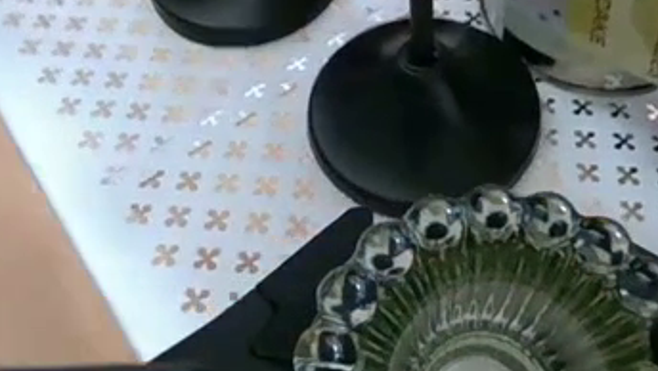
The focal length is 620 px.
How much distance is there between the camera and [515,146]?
164 mm

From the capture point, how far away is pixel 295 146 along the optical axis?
18.5cm

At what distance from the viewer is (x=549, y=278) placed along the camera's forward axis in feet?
0.263

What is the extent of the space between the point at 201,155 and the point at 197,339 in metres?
0.127

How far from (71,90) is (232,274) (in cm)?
8.6

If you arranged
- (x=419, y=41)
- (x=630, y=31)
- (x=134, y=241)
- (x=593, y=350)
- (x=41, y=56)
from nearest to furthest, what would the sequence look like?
(x=593, y=350) → (x=630, y=31) → (x=419, y=41) → (x=134, y=241) → (x=41, y=56)

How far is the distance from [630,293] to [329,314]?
3.6cm

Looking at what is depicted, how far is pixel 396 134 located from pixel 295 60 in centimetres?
5.3

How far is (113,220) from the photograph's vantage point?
0.599 feet

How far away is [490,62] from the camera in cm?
17.1

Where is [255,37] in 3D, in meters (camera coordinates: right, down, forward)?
(-0.024, -0.049, 0.204)

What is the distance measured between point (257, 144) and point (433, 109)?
0.182ft

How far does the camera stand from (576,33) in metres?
0.142

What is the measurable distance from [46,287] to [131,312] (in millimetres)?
207

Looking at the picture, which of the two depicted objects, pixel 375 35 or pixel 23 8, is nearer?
pixel 375 35

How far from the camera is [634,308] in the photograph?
70 millimetres

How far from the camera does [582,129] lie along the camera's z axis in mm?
174

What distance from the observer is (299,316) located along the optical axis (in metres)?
0.069

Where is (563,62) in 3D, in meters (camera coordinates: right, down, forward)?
(0.068, -0.036, 0.170)

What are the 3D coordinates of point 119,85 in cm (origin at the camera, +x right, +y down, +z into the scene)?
(-6.6, -3.3, 20.6)

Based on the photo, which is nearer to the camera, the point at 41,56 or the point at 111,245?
the point at 111,245

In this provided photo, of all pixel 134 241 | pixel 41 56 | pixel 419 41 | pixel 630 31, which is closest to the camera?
pixel 630 31

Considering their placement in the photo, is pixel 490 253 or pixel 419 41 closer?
pixel 490 253
